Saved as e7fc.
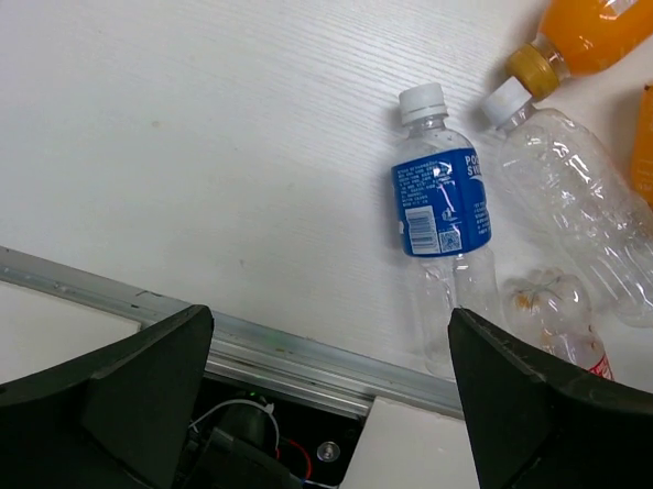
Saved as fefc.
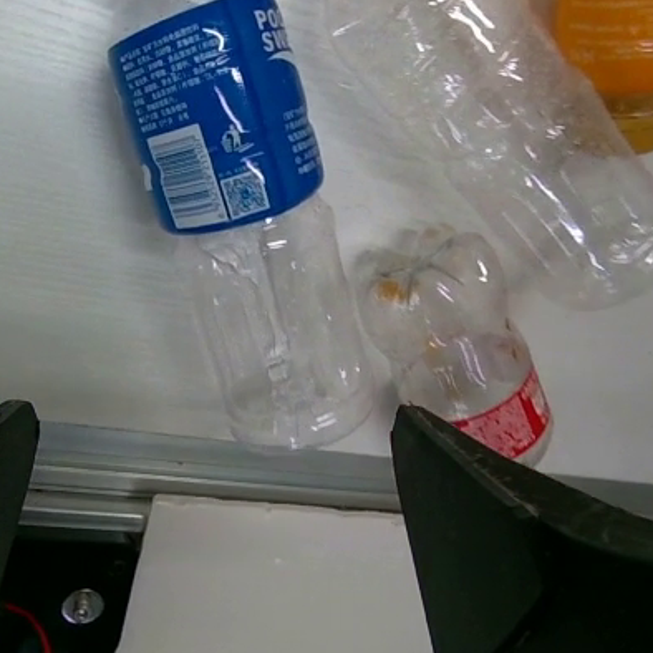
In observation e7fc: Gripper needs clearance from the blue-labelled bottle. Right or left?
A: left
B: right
A
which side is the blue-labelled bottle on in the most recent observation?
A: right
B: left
B
